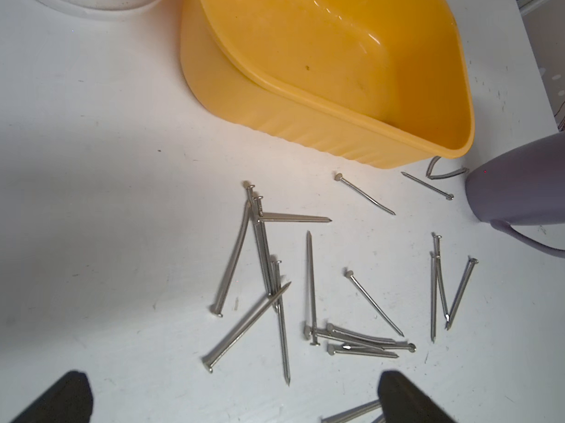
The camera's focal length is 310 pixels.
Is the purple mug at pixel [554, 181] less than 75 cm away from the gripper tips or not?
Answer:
Yep.
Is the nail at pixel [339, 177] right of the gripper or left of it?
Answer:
Should be right.
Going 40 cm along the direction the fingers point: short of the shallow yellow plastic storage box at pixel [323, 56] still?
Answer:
Nope.
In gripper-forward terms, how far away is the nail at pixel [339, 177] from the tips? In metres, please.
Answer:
Around 0.179 m forward.
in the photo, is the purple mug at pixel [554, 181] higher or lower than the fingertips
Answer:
In the photo, the purple mug at pixel [554, 181] appears higher than the fingertips.
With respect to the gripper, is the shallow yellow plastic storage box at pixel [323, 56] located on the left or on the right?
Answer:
Going by the photo, right.
